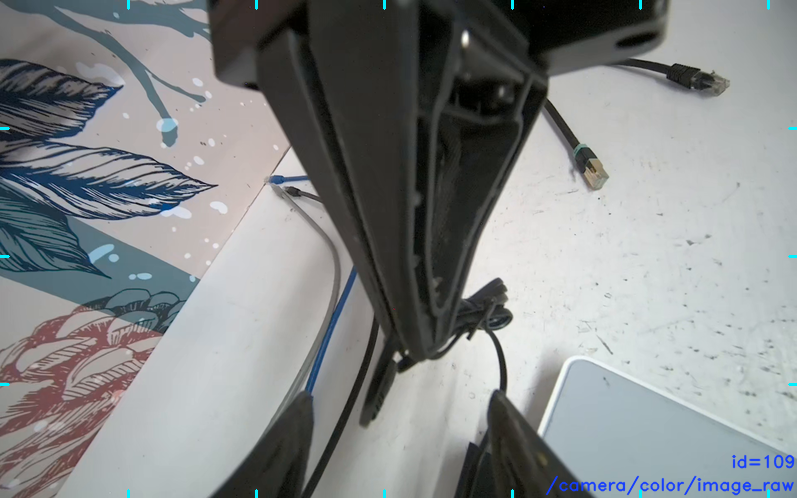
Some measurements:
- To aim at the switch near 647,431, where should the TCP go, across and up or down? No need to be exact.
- right: 0.12 metres / down: 0.04 metres
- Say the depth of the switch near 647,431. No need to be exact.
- approximately 0.13 metres
